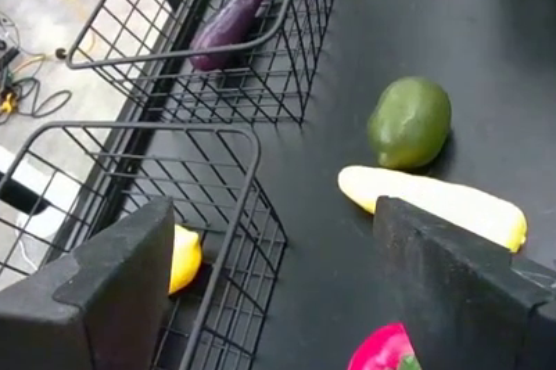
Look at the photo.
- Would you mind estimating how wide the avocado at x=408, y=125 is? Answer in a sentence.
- Edge to edge, the avocado at x=408, y=125 spans 2.2 inches.
